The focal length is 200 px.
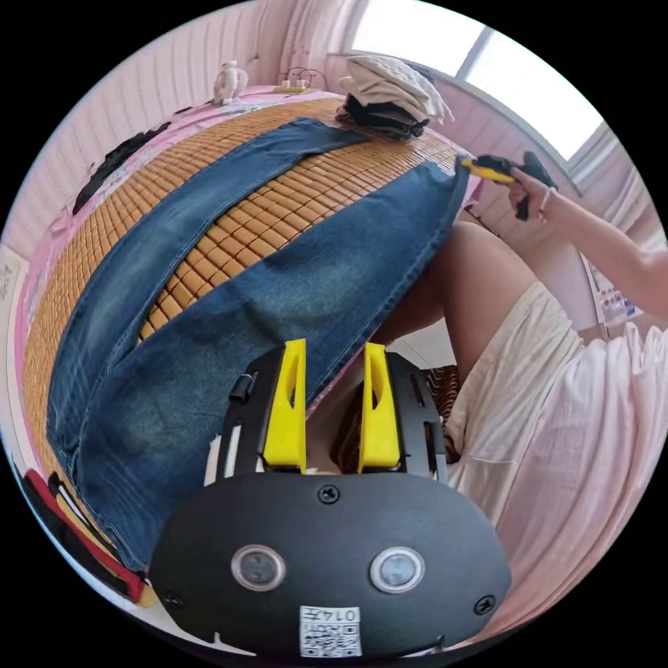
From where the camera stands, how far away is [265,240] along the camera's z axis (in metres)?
0.27

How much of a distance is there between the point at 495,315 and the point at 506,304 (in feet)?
0.09

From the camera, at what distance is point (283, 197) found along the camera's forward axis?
0.970 ft

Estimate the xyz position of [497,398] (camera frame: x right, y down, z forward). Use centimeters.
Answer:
(19.4, 6.9, 18.3)

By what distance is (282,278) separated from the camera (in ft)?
0.76

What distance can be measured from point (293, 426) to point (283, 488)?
0.088 feet

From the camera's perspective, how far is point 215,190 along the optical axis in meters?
0.28

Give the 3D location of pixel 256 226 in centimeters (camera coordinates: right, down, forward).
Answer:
(-13.0, -18.4, 27.0)

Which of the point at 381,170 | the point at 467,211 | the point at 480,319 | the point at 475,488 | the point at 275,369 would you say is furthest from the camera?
the point at 467,211

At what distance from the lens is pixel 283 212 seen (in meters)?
0.29

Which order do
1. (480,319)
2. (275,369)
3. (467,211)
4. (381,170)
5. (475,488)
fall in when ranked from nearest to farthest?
(275,369) < (475,488) < (480,319) < (381,170) < (467,211)

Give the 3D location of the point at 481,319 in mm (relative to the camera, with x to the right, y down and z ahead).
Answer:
(217, -33, 247)

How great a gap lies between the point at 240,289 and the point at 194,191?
32.3 cm

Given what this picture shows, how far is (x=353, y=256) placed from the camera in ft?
0.83

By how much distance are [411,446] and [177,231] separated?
42.1 cm

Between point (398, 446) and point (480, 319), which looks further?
point (480, 319)

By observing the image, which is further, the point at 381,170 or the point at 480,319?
the point at 381,170

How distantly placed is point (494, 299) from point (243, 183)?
1.641ft

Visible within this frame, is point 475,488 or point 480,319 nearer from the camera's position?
point 475,488

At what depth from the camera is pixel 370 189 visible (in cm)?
33.7

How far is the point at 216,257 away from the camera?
24.6cm

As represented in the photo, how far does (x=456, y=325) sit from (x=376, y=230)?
20.1 cm

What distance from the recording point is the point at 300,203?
0.30 metres
